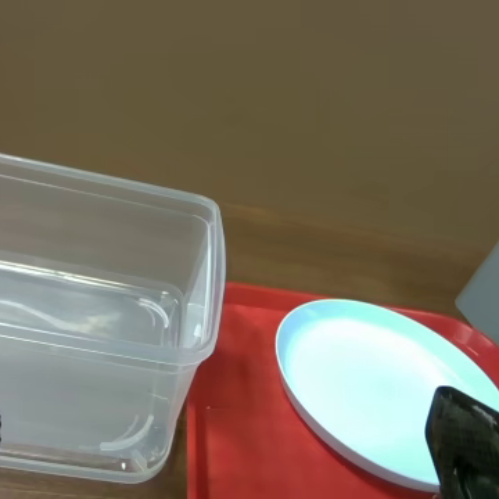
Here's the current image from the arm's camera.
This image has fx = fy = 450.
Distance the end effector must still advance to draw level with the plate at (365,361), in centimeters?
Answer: 23.3 cm
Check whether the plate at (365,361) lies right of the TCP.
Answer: yes
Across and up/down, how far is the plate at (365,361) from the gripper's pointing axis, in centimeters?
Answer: 13.0 cm right and 18.1 cm down
